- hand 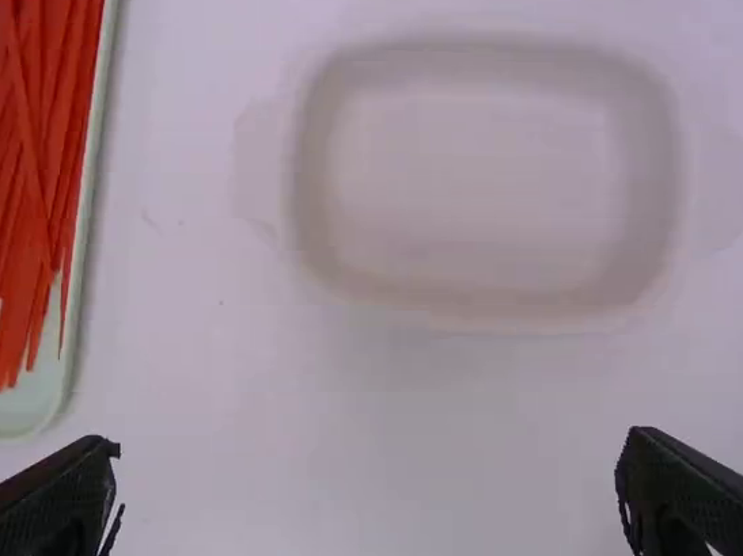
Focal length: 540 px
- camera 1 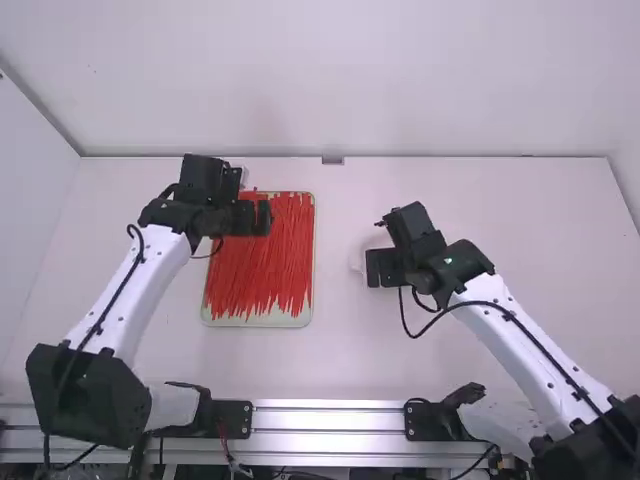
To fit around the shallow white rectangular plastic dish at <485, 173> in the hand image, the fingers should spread 185mm.
